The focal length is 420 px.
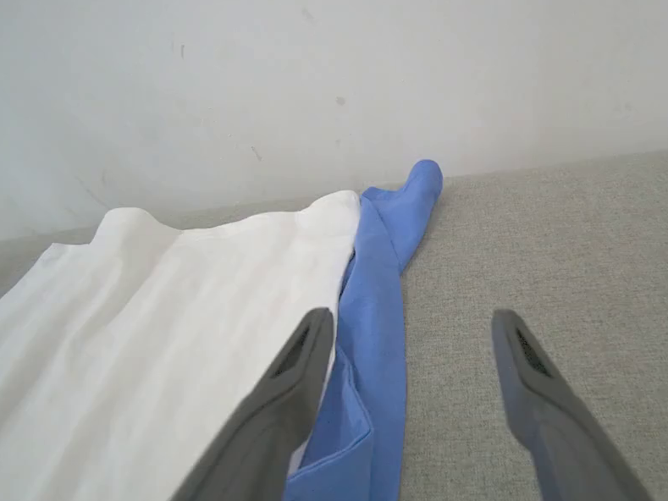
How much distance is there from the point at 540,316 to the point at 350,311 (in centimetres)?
11.0

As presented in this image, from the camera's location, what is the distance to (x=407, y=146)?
1.675ft

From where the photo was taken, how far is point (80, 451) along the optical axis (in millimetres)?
247

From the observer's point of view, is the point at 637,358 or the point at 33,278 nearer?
the point at 637,358

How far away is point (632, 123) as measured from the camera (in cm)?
43.1

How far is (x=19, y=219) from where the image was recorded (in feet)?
2.390

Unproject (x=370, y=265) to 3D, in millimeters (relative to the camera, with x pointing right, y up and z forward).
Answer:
(23, -10, 268)

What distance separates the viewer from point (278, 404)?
0.266 feet

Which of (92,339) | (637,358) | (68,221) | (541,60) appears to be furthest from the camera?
(68,221)

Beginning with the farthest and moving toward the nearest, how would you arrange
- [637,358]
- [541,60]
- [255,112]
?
[255,112] → [541,60] → [637,358]

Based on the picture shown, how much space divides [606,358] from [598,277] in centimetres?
6.3

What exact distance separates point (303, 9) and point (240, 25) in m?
0.070

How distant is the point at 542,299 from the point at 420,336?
0.253 ft

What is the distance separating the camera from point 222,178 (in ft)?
1.956

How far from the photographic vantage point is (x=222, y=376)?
0.842 ft

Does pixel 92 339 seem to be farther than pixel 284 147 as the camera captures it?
No

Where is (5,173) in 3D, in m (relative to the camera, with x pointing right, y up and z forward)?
(-0.455, 0.106, 0.668)

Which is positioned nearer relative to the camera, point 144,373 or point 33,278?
point 144,373

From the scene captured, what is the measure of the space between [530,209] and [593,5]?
23.8cm

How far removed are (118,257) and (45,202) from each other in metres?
0.418

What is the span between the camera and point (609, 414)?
171 mm

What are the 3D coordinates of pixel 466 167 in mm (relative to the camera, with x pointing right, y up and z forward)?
(165, 105, 509)

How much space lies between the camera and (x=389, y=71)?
0.458 metres
